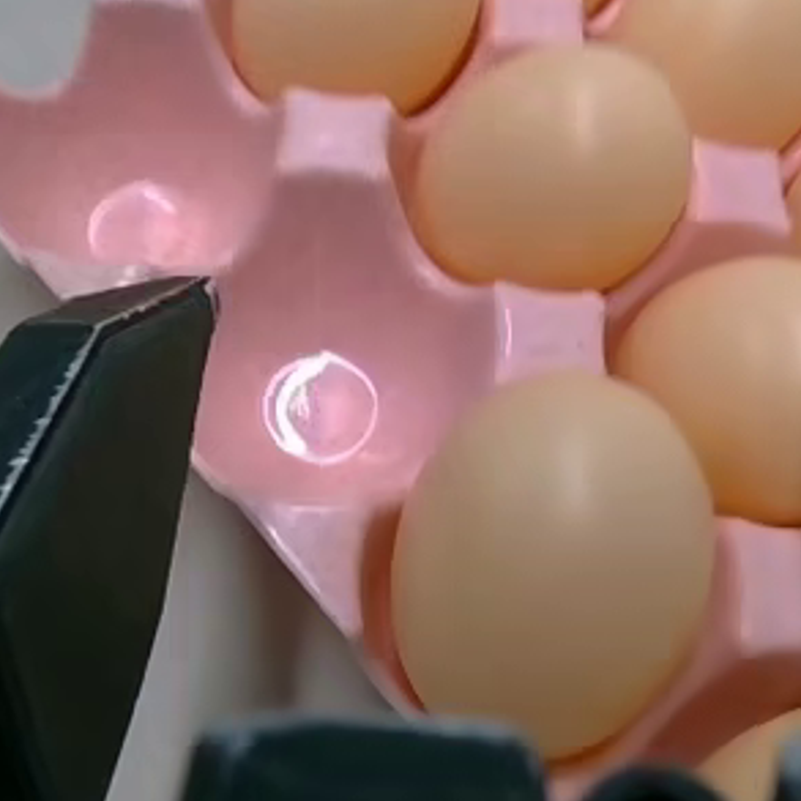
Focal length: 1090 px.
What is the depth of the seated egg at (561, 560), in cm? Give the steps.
Real size ≈ 3.7 cm
Opposite edges: (409, 499), (703, 617)
Size in the image = sqrt((703 - 409)^2 + (617 - 499)^2) = 317 px
Distance from the camera = focal length * real size / size in the image = 1090 * 3.7 / 317 = 12.7 cm
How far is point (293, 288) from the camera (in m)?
0.162
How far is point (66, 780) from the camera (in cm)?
6.5
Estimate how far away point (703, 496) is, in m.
0.126
